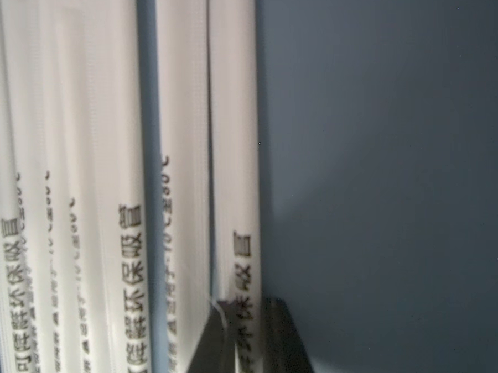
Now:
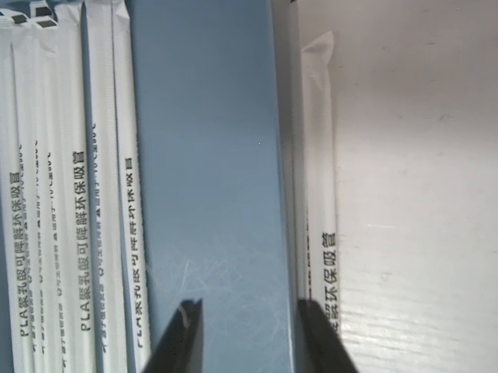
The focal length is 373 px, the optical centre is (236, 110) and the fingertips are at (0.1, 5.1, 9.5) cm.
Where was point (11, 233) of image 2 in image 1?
[8, 319]
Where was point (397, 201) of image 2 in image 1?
out of view
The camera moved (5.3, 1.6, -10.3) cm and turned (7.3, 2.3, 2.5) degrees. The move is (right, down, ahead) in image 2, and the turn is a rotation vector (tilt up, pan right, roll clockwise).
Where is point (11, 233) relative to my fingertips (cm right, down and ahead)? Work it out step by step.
In image 1: (8, 319)
Lens distortion: small
Without the rotation = (8, 319) rotated by (-7.3, -2.3, -2.5) degrees = (-23, 405)
Shift in y = 405 - 233 = 172 px
Pixels from centre = 405 - 110 = 295 px
Depth = (focal length * move down - pixels from centre * move ahead) / shift = (373 * 1.6 - 295 * (-10.3)) / 172 = (596.8 - (-3038.5)) / 172 = 3635.3 / 172 = 21.1 cm
Right of the camera ~ -12.7 cm
Down from the camera ~ 6.5 cm
Offset = (right, down, depth) - fingertips = (-12.7, 6.5, 21.1) - (0.1, 5.1, 9.5) = (-12.8, 1.4, 11.6) cm
Would closing now pinch that exact spot? no
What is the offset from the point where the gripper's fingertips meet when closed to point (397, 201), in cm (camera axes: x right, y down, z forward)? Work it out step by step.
In image 1: out of view, so can't triangulate
Estimated depth ~ 15.8 cm
Right of the camera ~ 6.8 cm
Down from the camera ~ 3.6 cm
Offset = (right, down, depth) - fingertips = (6.8, 3.6, 15.8) - (0.1, 5.1, 9.5) = (6.7, -1.5, 6.3) cm
Would closing now pinch that exact spot? no
